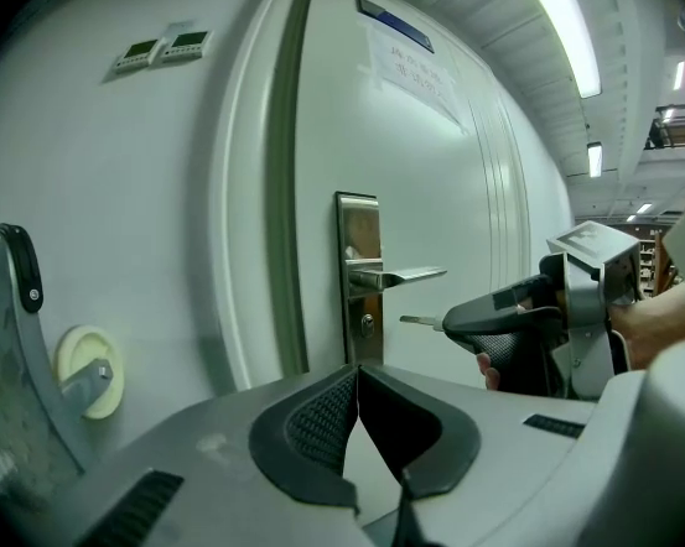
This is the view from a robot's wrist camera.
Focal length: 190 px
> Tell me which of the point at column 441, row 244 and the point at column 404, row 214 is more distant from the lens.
the point at column 441, row 244
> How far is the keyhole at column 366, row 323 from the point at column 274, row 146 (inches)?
11.5 inches
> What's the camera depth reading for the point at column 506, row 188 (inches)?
20.8 inches
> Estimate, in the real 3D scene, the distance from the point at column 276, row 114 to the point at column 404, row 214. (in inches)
10.3 inches
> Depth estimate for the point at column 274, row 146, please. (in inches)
9.0 inches
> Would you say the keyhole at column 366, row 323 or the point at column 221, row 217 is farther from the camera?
the keyhole at column 366, row 323
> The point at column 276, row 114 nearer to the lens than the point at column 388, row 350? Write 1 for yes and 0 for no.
1
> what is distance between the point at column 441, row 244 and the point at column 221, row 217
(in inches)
15.3 inches
